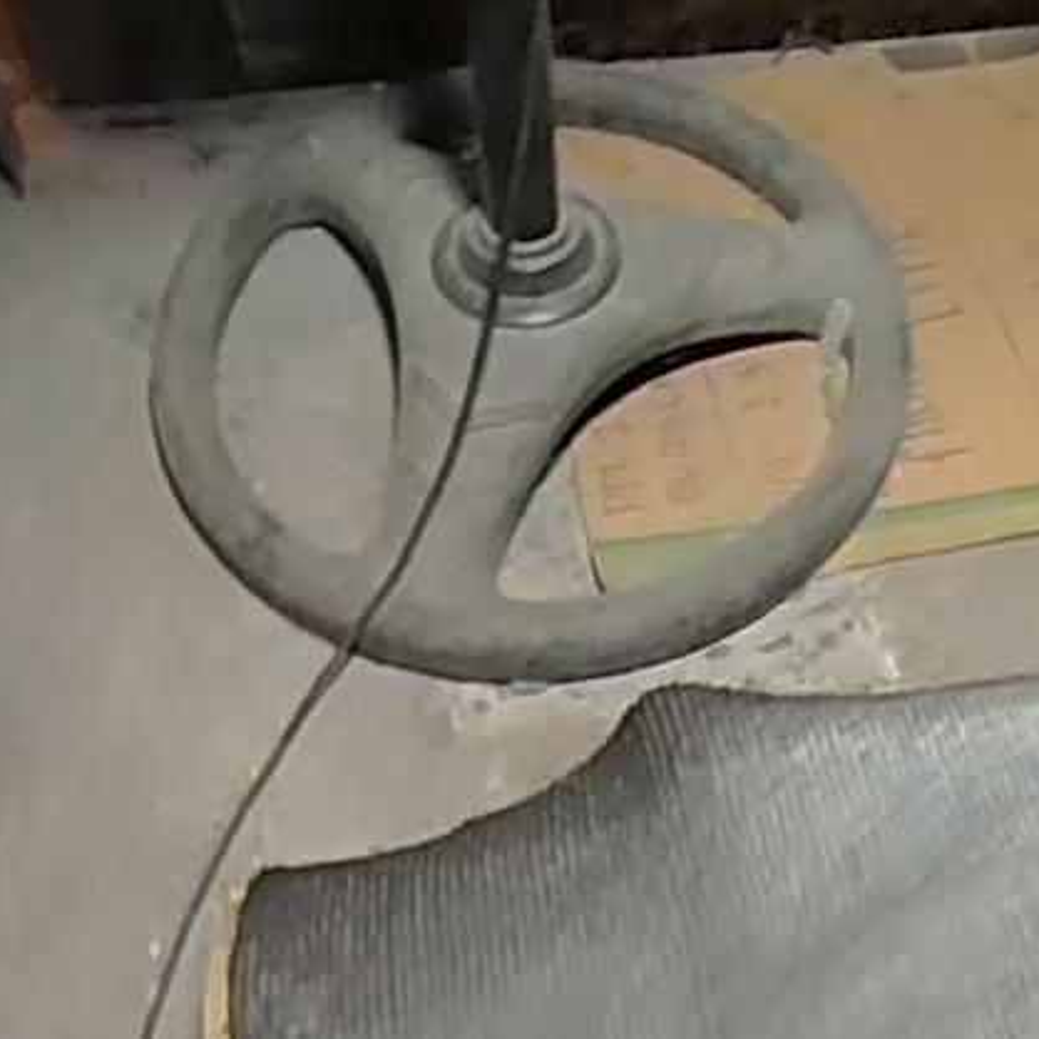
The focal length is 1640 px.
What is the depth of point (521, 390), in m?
0.829
